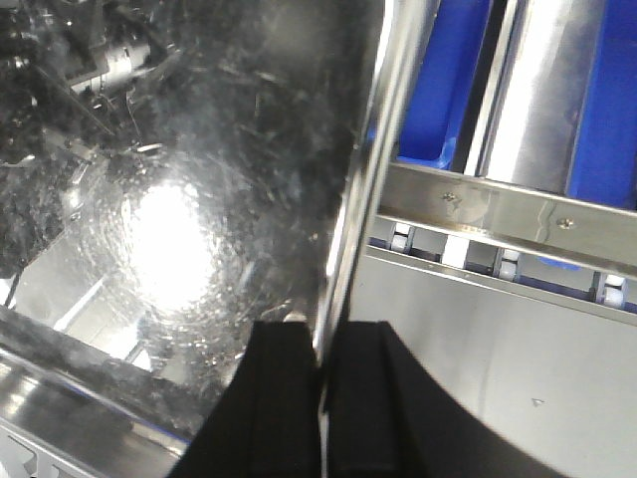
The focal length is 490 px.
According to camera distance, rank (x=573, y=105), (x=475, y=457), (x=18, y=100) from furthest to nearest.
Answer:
(x=573, y=105)
(x=18, y=100)
(x=475, y=457)

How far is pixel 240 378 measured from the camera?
0.091m

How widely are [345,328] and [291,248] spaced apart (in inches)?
1.55

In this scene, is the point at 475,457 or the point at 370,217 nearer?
the point at 475,457

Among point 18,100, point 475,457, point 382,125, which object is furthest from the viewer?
point 18,100

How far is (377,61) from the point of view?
0.401ft

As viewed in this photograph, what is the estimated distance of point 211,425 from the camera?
0.253 feet

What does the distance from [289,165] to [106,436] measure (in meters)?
0.122

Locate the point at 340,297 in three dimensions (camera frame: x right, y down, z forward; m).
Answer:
(0.006, 0.018, 0.120)

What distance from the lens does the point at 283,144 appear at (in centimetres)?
13.8

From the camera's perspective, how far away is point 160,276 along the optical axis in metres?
0.157

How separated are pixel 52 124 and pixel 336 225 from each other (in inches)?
4.24

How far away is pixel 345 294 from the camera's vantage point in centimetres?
12.0

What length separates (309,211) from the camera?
13.7 centimetres

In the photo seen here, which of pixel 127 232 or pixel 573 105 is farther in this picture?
pixel 573 105

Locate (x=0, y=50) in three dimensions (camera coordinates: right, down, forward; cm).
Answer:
(-11.0, -6.0, 17.1)

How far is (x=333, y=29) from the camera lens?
0.415 ft

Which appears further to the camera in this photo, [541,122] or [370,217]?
[541,122]

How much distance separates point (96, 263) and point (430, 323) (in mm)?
953

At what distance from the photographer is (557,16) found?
0.807 ft

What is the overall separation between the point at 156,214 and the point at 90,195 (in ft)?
0.096

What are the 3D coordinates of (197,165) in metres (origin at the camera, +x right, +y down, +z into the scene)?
(-0.036, -0.017, 0.149)

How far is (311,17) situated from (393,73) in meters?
0.028
